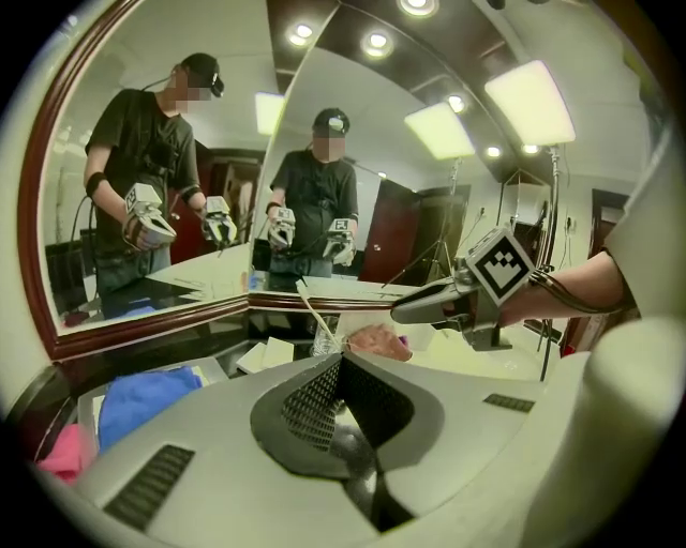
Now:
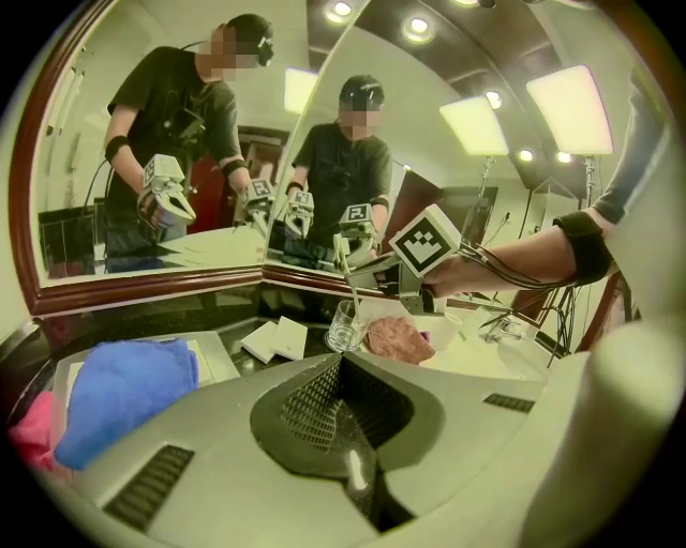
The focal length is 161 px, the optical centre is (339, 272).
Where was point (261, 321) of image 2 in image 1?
[252, 343]
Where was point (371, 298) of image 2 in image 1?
[351, 311]
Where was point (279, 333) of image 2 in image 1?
[268, 352]
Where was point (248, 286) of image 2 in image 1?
[237, 313]
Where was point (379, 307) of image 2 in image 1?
[360, 318]
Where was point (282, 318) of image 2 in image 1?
[270, 338]
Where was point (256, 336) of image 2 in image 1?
[249, 357]
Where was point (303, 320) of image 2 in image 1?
[290, 338]
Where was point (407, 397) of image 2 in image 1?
on the gripper
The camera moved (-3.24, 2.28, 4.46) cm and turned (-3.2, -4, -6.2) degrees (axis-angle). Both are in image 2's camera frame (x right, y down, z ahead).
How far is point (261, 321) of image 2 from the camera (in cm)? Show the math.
In image 1: (252, 343)
Lens distortion: too large to triangulate
Depth: about 32.6 cm
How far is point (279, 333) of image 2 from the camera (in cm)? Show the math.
In image 1: (268, 352)
Lens distortion: too large to triangulate
Depth: about 28.3 cm
